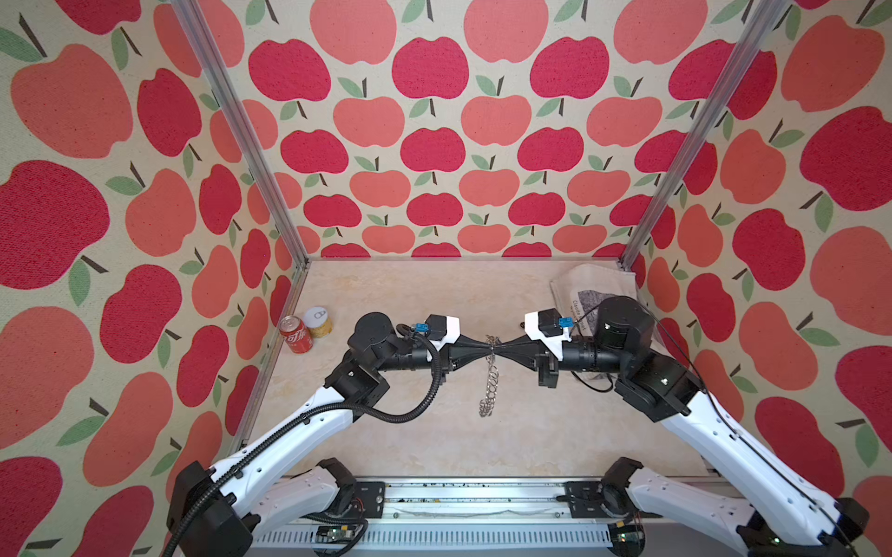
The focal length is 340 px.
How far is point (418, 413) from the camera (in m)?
0.407
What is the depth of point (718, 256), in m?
0.845
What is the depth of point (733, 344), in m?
0.793
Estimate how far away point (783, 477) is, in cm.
40.1
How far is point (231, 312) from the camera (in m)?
0.882
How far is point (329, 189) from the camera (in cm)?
107.0
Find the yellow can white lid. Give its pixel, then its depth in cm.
(317, 319), 101.2 cm
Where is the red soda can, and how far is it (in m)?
(298, 337), 0.931 m
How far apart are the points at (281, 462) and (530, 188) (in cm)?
96.3
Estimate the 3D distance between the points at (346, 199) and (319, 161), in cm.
13.6
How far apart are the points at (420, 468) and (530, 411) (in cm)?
31.3
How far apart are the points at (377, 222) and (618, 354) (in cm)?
89.0
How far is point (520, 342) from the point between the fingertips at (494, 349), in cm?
4.9
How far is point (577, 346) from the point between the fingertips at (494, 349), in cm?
13.2
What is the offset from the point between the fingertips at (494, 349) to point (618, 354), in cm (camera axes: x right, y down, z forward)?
17.5, -0.4, -7.0
